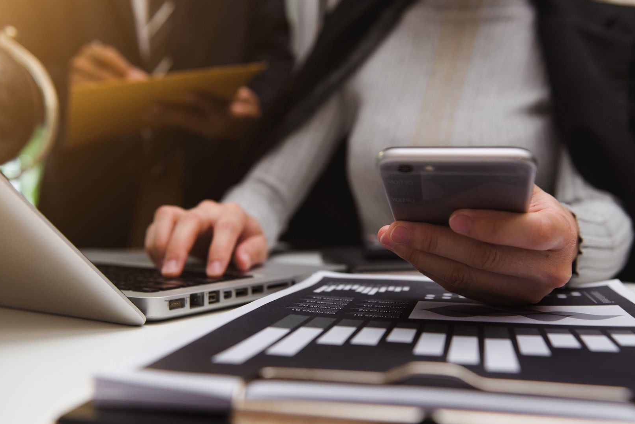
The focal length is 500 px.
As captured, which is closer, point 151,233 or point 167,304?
point 167,304

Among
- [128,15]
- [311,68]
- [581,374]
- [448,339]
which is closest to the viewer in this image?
[581,374]

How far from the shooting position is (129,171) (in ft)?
4.28

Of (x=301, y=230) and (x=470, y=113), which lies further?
(x=301, y=230)

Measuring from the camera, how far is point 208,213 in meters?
0.57

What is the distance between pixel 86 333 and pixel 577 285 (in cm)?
42

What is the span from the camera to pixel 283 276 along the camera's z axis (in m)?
0.48

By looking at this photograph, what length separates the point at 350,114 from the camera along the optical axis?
0.97 metres

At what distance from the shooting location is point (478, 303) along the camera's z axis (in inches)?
14.8

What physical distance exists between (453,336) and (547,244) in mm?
90

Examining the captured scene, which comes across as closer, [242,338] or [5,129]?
[242,338]

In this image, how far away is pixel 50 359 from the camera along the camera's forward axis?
0.30m

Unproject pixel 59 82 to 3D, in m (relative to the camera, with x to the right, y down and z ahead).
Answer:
(-0.63, -0.32, 1.25)

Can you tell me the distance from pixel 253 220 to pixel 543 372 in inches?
18.0

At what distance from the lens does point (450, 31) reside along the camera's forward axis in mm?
906

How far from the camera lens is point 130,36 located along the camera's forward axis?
1.28m

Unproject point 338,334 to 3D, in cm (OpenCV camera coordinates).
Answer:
(1, 7, 27)

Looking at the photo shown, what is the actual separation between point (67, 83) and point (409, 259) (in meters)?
1.14

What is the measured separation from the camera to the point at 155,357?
0.23m

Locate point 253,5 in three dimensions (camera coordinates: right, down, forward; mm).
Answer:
(-168, -544, 1340)

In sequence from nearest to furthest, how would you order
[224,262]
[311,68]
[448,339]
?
[448,339] → [224,262] → [311,68]

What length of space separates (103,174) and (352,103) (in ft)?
2.32

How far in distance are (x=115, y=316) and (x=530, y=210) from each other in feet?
0.96
